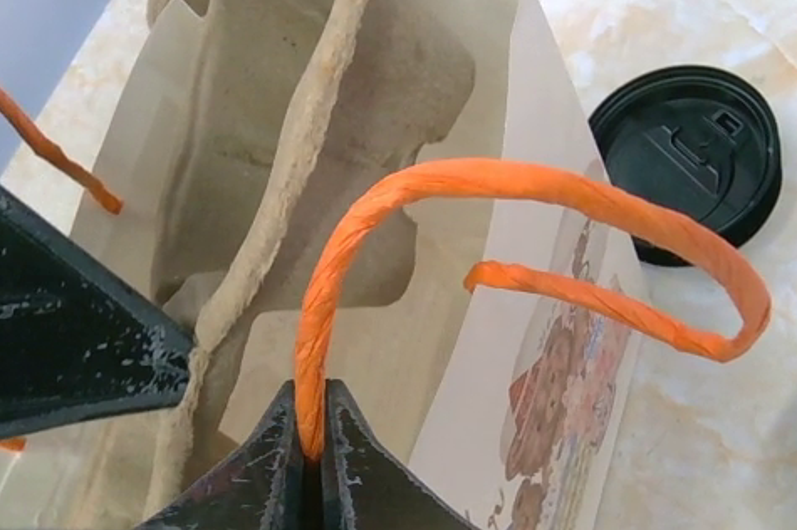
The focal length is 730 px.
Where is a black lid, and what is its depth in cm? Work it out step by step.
Position in the image: (683, 124)
Endpoints: (608, 97), (781, 183)
Size in pixels = √((781 - 608)² + (183 - 97)²) = 193 px
Physical size ≈ 9.2 cm
Depth = focal length × physical size / size in pixels = 730 × 9.2 / 193 = 34.8 cm
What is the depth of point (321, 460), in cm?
10.0
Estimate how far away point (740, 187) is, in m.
0.341
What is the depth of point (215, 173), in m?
0.210
